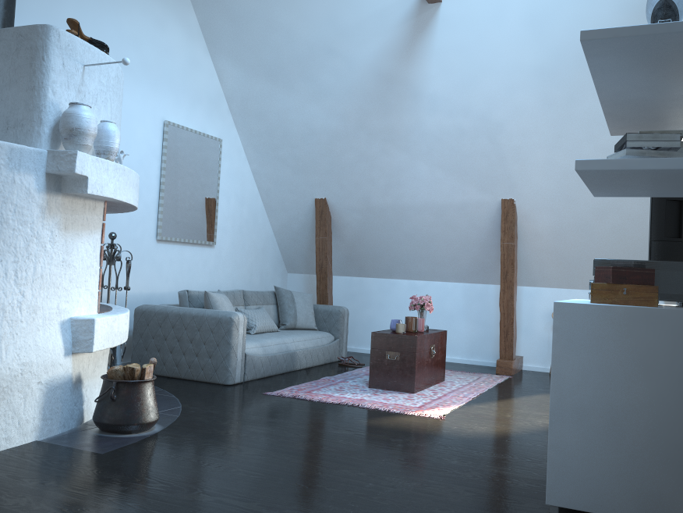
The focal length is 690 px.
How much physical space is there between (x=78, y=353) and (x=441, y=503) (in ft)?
7.66

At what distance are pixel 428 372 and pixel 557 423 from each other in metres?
3.25

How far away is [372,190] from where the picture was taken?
7.88 m

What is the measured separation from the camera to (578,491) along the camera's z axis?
2983 millimetres

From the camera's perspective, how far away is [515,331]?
297 inches

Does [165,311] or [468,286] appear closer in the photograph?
[165,311]

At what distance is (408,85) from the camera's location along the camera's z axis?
6.88 m

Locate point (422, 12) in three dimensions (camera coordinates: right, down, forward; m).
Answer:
(0.75, -2.26, 6.35)

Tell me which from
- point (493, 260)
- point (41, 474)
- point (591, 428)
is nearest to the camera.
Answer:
point (591, 428)

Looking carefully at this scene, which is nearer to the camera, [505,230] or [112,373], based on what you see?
[112,373]

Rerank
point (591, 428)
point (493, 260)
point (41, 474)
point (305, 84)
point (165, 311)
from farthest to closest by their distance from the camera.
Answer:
1. point (493, 260)
2. point (305, 84)
3. point (165, 311)
4. point (41, 474)
5. point (591, 428)

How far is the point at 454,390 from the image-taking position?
6162 mm

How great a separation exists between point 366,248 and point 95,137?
486cm

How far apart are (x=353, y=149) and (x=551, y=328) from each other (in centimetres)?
300

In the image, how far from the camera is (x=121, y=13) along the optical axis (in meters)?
6.27

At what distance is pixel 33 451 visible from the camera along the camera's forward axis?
11.7 ft

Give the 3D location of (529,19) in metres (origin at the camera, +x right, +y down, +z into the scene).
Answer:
(1.66, -2.09, 6.05)

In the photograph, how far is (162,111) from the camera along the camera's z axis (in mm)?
6839

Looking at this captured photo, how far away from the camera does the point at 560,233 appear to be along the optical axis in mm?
7332

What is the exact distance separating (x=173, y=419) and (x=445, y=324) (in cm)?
451

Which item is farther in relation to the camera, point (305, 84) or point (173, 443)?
point (305, 84)

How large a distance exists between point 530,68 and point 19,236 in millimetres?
4631

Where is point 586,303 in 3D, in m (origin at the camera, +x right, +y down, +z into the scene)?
(1.07, 0.20, 3.02)
